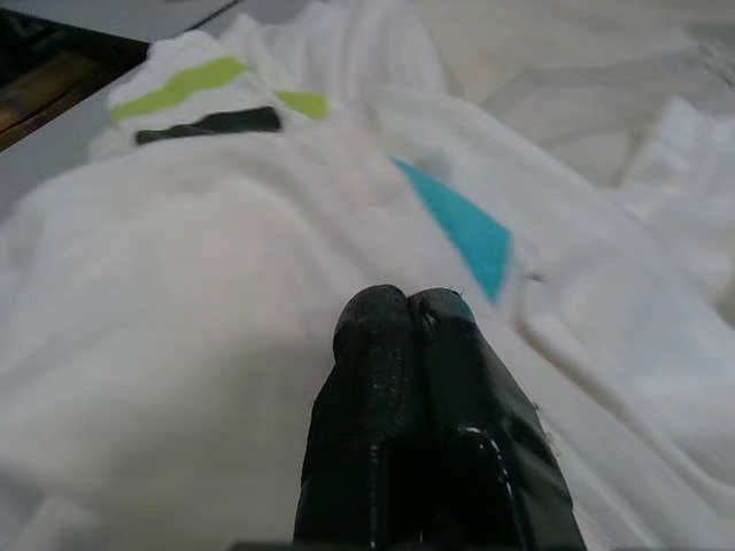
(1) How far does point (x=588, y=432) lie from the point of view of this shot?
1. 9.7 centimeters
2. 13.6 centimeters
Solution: 1
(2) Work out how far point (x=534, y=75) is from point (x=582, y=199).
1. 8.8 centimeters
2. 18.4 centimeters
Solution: 1
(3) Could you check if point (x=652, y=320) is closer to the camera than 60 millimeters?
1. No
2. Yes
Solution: 1
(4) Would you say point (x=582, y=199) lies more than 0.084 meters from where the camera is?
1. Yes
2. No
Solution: 1
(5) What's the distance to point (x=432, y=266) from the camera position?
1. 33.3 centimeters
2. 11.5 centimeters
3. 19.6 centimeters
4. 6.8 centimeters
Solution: 2
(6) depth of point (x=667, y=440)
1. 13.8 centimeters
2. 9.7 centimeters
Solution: 2
